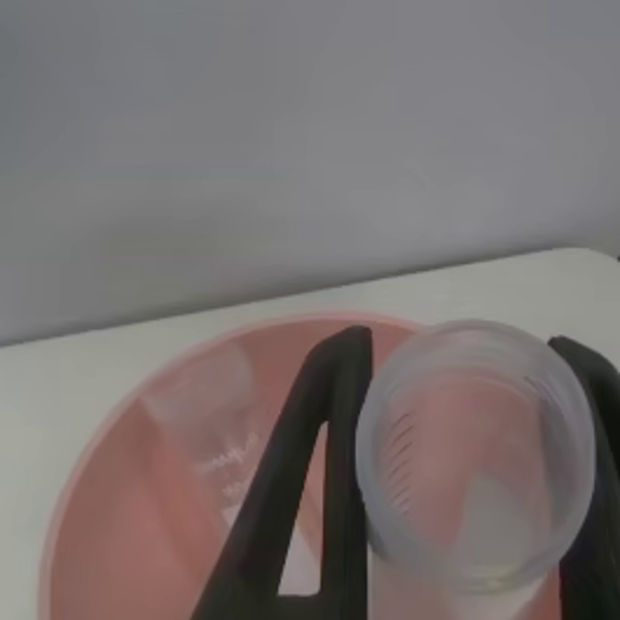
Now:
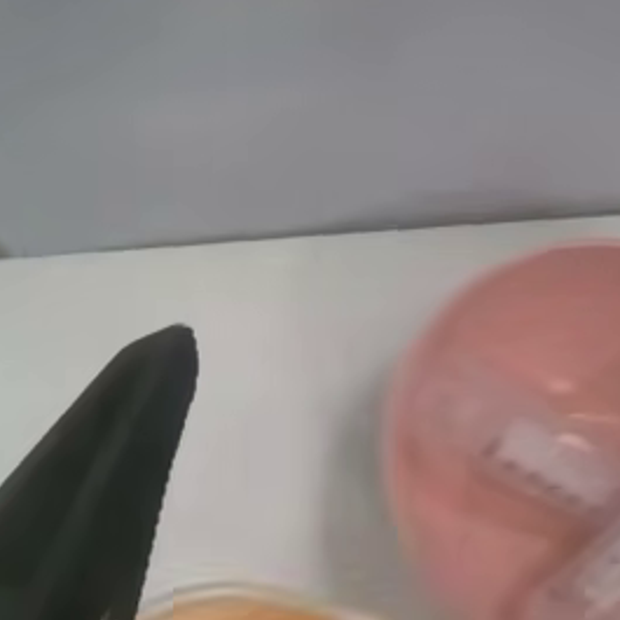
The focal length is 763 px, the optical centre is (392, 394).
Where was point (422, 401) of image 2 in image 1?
[104, 528]
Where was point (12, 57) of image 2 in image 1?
out of view
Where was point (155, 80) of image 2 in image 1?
out of view
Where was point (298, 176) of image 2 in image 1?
out of view
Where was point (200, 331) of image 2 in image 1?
out of view
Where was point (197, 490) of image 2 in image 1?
out of view
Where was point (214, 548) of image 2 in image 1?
out of view
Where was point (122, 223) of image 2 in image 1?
out of view
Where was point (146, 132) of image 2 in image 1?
out of view
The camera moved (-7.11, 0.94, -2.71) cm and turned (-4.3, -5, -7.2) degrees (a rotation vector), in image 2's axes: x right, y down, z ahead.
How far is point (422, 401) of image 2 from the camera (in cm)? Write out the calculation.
In image 1: (104, 528)
Lens distortion: small
Corrected for the turn = (104, 528) rotated by (4.3, 5, 7.2) degrees = (169, 435)
Parallax in x = 169 − 422 = -253 px
Pixels from centre = 169 − 392 = -223 px
Depth = (focal length × move right − pixels from centre × move ahead) / parallax = (763 × (-7.11) − (-223) × (-2.71)) / (-253) = (-5424.93 − 604.33) / (-253) = -6029.26 / (-253) = 23.8 cm
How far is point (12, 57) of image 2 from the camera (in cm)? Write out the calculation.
In image 1: out of view, so can't triangulate
Depth ≈ 23.3 cm
